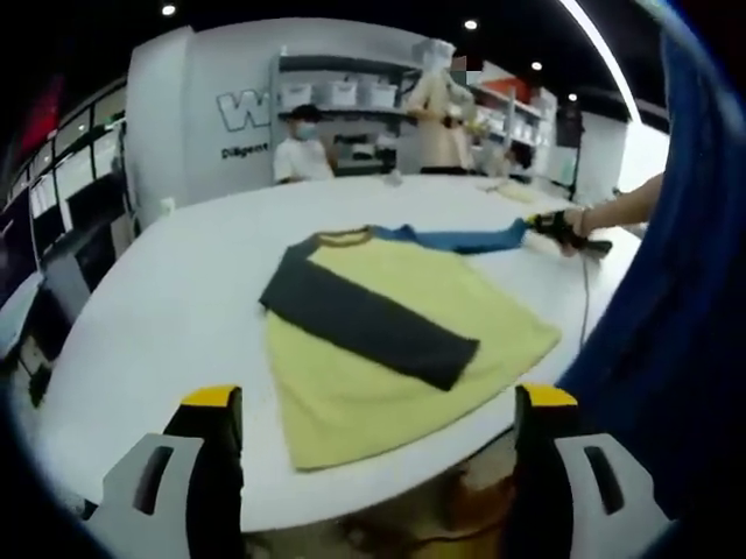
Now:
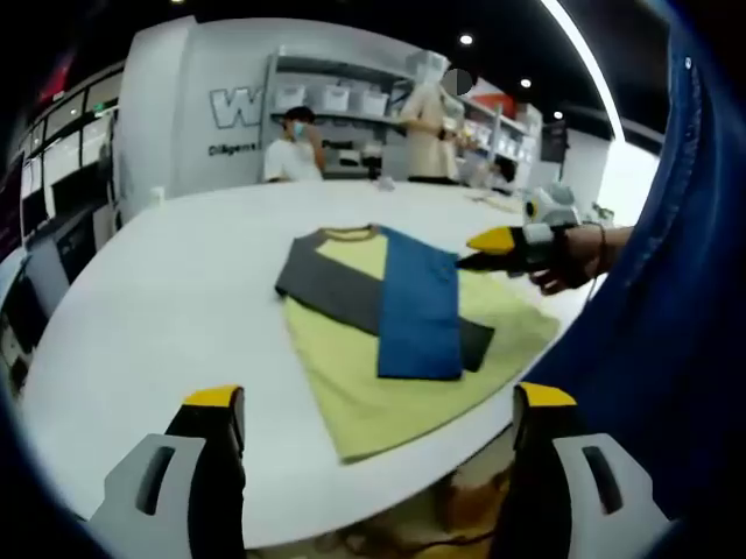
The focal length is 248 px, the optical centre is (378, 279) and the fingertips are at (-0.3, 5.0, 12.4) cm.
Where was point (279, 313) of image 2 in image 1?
[260, 327]
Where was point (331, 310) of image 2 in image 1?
[310, 323]
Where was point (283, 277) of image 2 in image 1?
[269, 290]
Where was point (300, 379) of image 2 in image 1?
[272, 394]
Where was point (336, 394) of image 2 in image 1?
[303, 410]
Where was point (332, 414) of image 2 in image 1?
[298, 427]
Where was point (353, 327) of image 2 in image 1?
[329, 341]
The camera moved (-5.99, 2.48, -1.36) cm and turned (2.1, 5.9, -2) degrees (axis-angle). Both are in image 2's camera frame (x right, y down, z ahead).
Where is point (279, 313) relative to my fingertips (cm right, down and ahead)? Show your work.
Match in image 1: (260, 327)
Lens distortion: too large to triangulate
Estimated depth ≈ 29.1 cm
Right of the camera ≈ -12.5 cm
Down from the camera ≈ 4.3 cm
From the fingertips = (right, down, depth) - fingertips = (-12.5, 4.3, 29.1) - (-0.3, 5.0, 12.4) = (-12.2, -0.7, 16.7) cm
If I closed now, would that point be between the fingertips? no
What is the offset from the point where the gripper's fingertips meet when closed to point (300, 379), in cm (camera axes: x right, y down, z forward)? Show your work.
Match in image 1: (272, 394)
Lens distortion: too large to triangulate
Estimated depth ≈ 21.4 cm
Right of the camera ≈ -7.5 cm
Down from the camera ≈ 9.5 cm
From the fingertips = (right, down, depth) - fingertips = (-7.5, 9.5, 21.4) - (-0.3, 5.0, 12.4) = (-7.2, 4.5, 9.0) cm
If I closed now, would that point be between the fingertips? no
